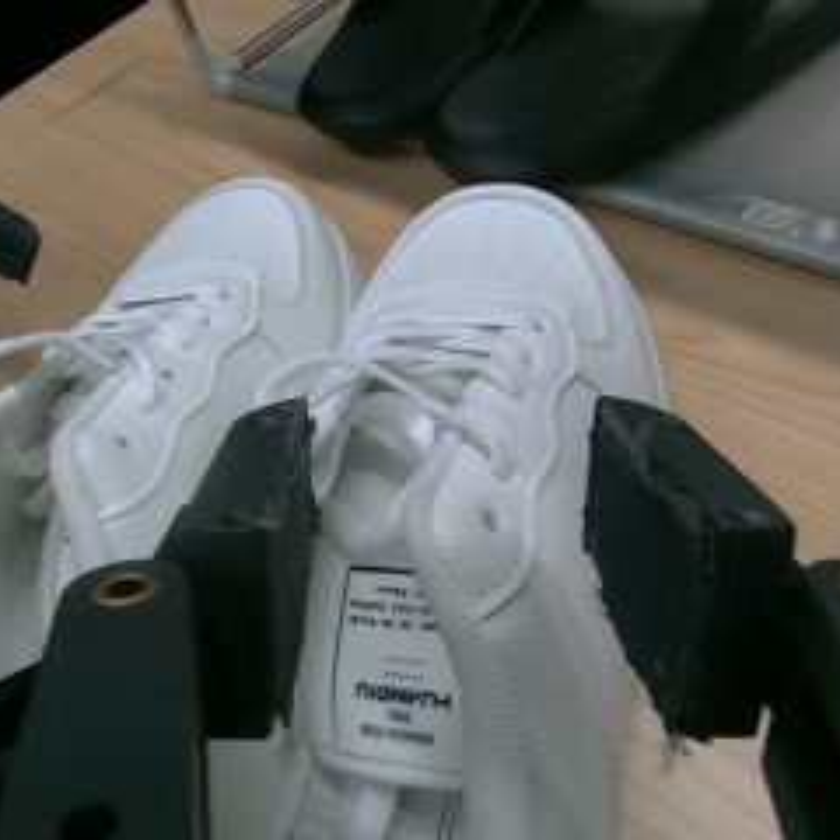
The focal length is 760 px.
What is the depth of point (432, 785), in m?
0.158
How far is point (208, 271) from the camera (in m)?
0.243
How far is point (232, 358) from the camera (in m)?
0.214
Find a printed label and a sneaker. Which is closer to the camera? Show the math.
Printed label: pixel (393, 670), depth ≈ 16.7 cm
Sneaker: pixel (439, 344), depth ≈ 19.2 cm
Depths: 16.7 < 19.2
Closer: printed label
